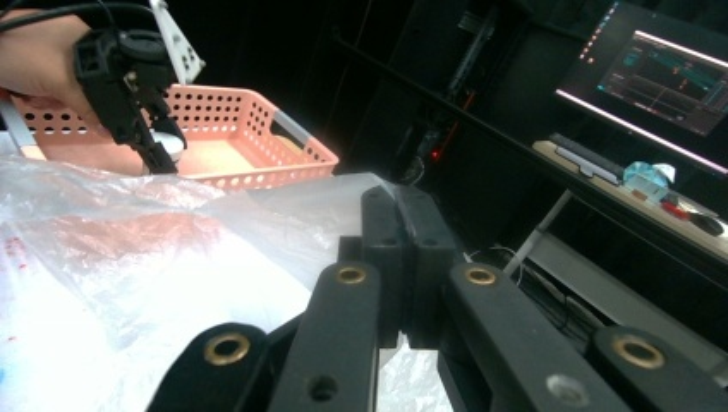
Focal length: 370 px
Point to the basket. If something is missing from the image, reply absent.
(x=258, y=146)

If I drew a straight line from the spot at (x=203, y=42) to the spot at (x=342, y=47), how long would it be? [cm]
48.7

